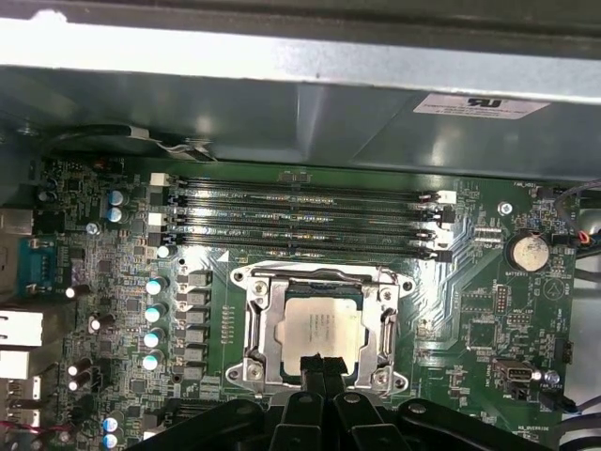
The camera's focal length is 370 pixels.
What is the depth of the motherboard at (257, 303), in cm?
20.2
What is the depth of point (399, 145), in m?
0.151
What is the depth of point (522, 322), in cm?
21.3
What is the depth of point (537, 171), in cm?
18.3
